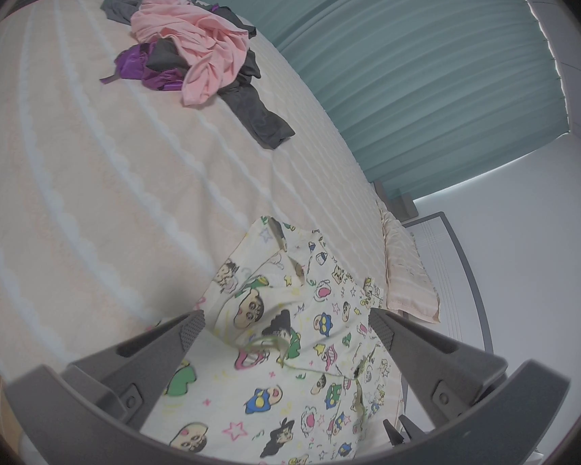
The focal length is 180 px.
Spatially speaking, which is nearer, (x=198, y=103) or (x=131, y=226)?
(x=131, y=226)

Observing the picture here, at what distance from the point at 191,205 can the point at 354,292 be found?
40.4cm

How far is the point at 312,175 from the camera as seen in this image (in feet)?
1.504

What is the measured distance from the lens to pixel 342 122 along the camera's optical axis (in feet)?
4.024

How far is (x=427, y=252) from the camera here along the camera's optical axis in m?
1.040

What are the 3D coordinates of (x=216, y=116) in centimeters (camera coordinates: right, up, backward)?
(-12.9, 20.1, -25.5)

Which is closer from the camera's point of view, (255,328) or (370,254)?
(255,328)

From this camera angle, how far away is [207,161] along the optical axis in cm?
21.8

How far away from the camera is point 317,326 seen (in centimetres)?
27.4

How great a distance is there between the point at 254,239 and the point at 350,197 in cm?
54.6

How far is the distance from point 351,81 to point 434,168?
3.366 feet

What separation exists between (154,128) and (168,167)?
0.206 feet

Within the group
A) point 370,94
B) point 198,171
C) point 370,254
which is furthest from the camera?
point 370,94

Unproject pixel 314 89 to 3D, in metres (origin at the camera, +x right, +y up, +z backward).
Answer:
(0.190, 1.081, -1.089)

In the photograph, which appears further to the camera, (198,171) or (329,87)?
(329,87)

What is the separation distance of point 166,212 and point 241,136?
206mm

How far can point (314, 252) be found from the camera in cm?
34.1

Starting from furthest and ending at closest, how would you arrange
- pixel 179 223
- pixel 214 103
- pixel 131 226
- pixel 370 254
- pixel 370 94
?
pixel 370 94, pixel 370 254, pixel 214 103, pixel 179 223, pixel 131 226

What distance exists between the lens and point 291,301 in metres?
0.250

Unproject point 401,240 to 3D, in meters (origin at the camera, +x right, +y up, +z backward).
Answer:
(0.658, -0.052, -0.939)

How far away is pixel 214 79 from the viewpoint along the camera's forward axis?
224 millimetres

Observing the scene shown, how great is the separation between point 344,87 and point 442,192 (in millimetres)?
1258

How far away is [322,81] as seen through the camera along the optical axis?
40.96 inches
